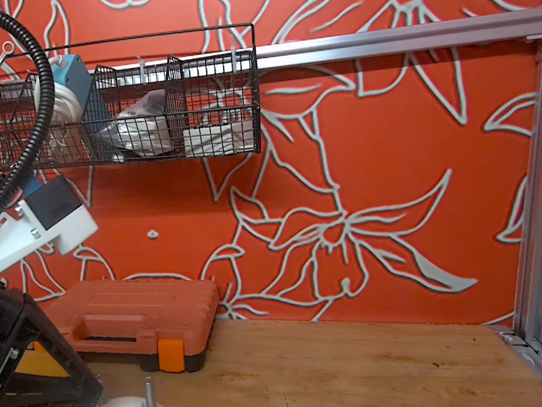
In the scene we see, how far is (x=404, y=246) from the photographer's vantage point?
725mm

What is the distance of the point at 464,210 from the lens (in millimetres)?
716

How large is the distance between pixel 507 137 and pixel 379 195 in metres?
0.197

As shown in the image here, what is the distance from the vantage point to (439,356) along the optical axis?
571 mm

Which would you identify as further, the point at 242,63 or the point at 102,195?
the point at 102,195

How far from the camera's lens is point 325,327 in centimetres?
63.8

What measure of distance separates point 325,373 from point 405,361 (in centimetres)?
10.7

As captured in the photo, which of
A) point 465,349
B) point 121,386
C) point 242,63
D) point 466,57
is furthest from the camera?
point 466,57

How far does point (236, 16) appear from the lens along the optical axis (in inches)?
25.31

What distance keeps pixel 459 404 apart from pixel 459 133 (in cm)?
38.5

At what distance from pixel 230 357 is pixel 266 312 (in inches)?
7.26

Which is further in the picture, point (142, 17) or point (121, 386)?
point (142, 17)

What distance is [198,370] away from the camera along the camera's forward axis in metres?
0.519

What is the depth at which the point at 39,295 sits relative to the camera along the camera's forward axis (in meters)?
0.709

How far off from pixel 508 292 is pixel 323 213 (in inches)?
12.46

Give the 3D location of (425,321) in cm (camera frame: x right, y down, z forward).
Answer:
(25.3, 19.1, 74.2)

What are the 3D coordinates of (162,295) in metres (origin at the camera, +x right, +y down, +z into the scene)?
(-0.183, 0.141, 0.620)

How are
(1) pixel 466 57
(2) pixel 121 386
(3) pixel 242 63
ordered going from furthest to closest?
(1) pixel 466 57, (3) pixel 242 63, (2) pixel 121 386

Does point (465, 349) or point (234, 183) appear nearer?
point (465, 349)

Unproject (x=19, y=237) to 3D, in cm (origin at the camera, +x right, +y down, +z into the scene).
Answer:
(-18.0, 2.2, 24.8)

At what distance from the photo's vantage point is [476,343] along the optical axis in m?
0.601

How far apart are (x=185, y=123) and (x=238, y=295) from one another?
0.330 metres

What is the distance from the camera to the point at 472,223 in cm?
71.9
